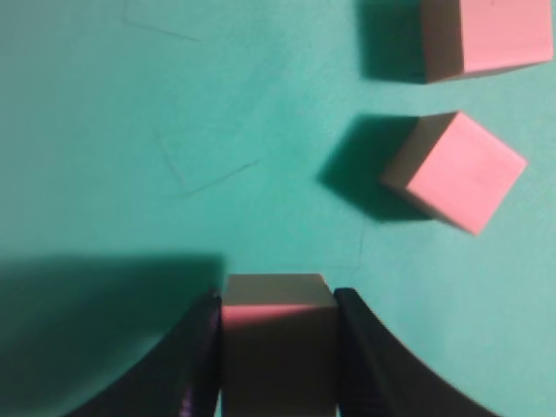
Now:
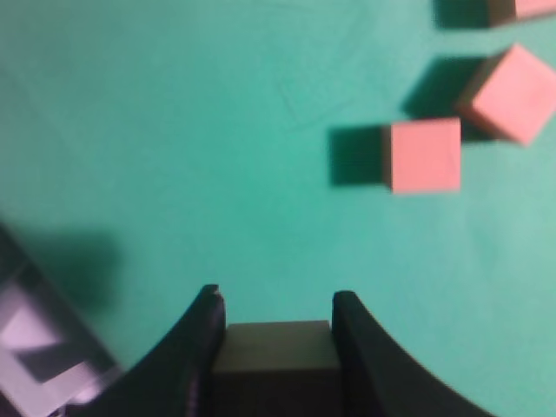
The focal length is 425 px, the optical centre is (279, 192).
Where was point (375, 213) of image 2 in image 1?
hidden
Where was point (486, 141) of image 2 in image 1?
[421, 220]
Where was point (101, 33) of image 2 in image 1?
out of view
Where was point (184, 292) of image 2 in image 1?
out of view
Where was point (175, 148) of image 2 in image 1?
out of view
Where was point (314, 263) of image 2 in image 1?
hidden
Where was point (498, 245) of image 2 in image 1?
[435, 351]
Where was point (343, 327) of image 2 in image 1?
on the gripper
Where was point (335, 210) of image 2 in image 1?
hidden
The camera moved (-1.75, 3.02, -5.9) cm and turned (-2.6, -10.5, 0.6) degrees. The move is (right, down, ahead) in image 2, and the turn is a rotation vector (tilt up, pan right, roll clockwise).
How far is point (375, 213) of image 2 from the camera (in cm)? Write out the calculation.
In image 1: hidden, so can't triangulate
Estimated depth ≈ 23.0 cm
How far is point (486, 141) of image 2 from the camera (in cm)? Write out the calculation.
In image 1: (421, 220)
Lens distortion: small
Corrected for the turn = (421, 220) rotated by (2.6, 10.5, -0.6) degrees = (514, 200)
Parallax in y = 200 - 141 = 59 px
Pixels from centre = 200 - 192 = 8 px
Depth = (focal length × move down - pixels from centre × move ahead) / parallax = (425 × 3.02 - 8 × (-5.9)) / 59 = (1283.5 - (-47.2)) / 59 = 1330.7 / 59 = 22.6 cm
